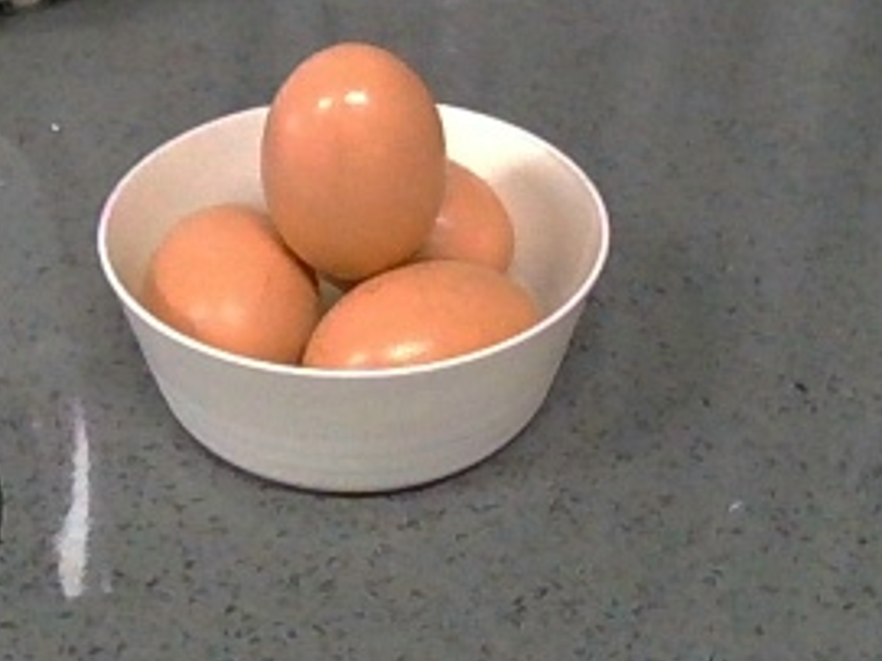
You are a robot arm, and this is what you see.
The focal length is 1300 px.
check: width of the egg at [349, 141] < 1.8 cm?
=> no
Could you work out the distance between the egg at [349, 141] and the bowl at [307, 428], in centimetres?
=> About 6 cm.
